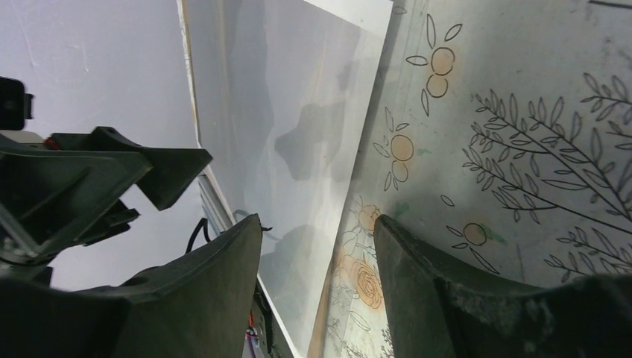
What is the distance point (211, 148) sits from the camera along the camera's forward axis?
1.500 feet

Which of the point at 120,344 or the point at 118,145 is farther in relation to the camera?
the point at 118,145

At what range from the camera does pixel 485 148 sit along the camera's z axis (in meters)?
0.10

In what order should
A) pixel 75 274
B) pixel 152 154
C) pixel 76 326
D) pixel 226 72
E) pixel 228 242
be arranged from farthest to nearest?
1. pixel 75 274
2. pixel 226 72
3. pixel 152 154
4. pixel 228 242
5. pixel 76 326

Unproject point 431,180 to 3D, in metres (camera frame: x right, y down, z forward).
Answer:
(0.042, -0.001, 0.119)

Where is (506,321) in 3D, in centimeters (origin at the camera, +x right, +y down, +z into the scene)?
(2.9, 2.1, 4.9)

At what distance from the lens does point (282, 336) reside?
13.35 inches

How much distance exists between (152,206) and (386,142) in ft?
2.09

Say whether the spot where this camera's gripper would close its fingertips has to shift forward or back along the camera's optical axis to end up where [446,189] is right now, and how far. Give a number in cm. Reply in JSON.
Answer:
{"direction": "back", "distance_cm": 3.6}

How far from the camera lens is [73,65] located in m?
0.50

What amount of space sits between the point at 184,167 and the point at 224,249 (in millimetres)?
220

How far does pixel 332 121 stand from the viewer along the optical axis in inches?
6.34

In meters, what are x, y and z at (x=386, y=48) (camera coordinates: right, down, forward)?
(0.026, -0.052, 0.123)

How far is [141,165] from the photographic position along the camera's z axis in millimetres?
203

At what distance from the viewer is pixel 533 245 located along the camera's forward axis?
0.298ft

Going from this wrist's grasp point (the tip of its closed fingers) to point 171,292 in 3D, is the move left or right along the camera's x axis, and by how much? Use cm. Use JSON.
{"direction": "left", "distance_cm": 2.8}

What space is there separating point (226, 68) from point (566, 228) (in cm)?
30.5

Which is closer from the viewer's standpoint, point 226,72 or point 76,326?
point 76,326

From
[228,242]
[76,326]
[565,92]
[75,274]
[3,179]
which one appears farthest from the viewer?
[75,274]

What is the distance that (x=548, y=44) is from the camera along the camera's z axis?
0.08 m

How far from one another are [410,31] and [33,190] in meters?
0.24

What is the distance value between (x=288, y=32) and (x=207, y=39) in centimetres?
21.3

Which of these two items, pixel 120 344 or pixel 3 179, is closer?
pixel 120 344

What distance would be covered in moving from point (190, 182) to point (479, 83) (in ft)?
0.87

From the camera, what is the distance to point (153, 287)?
6.8 centimetres

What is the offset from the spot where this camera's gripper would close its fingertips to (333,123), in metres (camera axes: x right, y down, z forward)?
(0.008, -0.048, 0.011)

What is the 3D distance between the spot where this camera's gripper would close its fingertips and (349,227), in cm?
3.4
